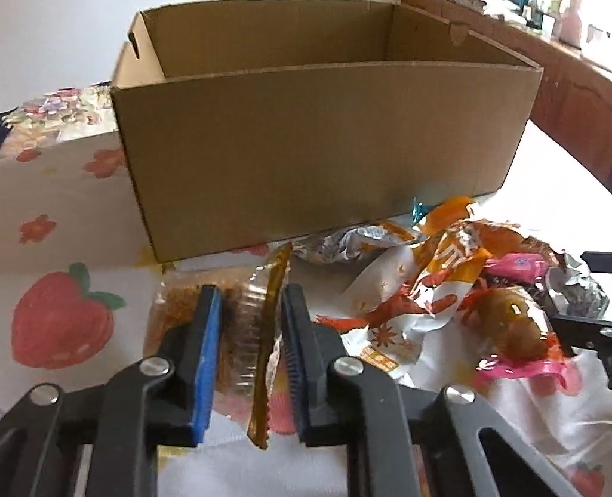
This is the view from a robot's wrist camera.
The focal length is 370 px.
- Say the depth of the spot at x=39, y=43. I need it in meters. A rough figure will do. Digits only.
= 1.27
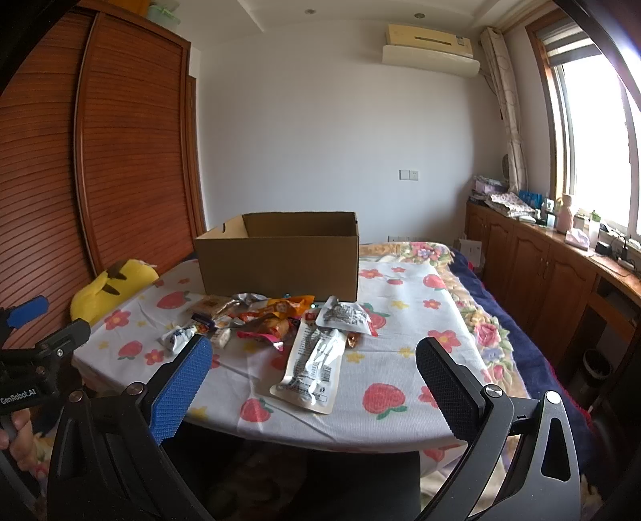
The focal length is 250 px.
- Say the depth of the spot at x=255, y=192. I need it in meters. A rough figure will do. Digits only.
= 2.16
